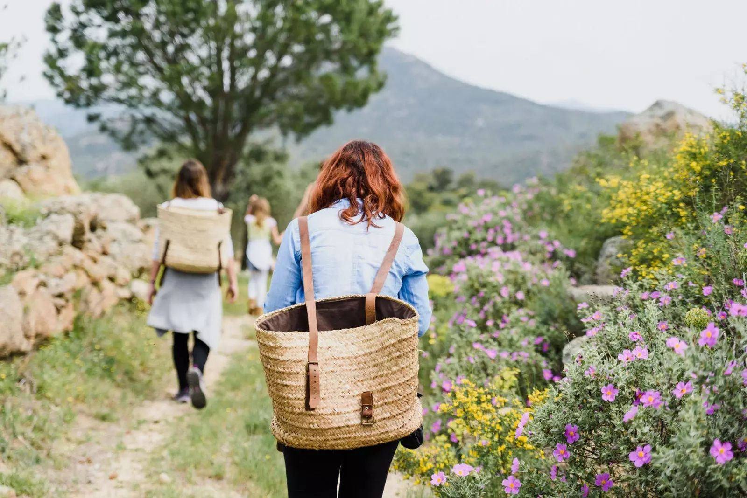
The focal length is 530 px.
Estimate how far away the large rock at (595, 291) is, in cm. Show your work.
Edge pixels: (568, 288), (615, 288)
Actual size: about 36.5 cm
Size in the image = 615 - 568 = 47 px
Distance from the camera = focal length * actual size / size in the image = 530 * 36.5 / 47 = 411.6 cm
